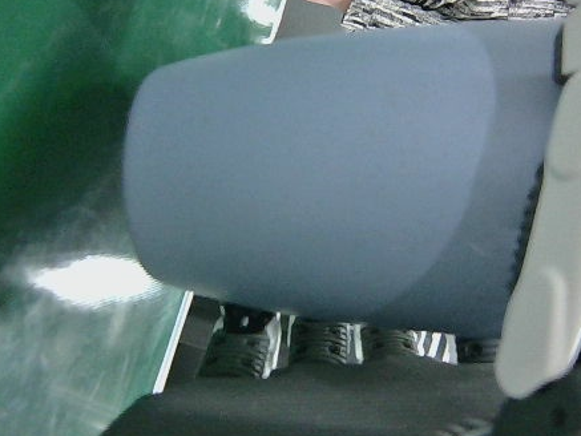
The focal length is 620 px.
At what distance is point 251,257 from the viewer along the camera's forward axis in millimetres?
140

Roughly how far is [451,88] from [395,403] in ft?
0.203

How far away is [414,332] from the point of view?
0.509ft

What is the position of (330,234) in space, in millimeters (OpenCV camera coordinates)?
(8, 3, 130)

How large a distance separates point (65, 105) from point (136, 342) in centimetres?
11.4

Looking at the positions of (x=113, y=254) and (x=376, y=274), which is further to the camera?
(x=113, y=254)

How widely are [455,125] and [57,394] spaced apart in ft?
0.432

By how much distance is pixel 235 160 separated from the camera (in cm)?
13.4

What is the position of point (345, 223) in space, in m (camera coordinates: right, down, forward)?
(0.011, 0.001, 0.128)

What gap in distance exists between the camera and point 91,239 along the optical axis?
0.545 ft

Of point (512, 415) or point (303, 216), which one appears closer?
point (512, 415)

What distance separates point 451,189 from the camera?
0.388 feet

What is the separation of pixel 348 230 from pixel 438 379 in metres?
0.035

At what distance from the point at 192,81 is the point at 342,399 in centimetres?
7.3

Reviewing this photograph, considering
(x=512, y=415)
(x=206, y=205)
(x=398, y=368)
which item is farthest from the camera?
(x=206, y=205)

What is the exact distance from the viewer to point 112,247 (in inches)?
7.12

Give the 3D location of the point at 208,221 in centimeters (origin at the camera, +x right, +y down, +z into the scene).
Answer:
(-1.8, 0.1, 14.0)

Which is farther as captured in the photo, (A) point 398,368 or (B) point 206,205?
(B) point 206,205

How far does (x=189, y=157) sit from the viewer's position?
0.137 metres

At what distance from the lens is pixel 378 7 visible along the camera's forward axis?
4.107 ft

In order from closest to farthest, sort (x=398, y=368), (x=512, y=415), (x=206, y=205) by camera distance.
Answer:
(x=512, y=415) → (x=398, y=368) → (x=206, y=205)

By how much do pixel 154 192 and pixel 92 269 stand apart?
0.041 metres

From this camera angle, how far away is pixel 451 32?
0.133m
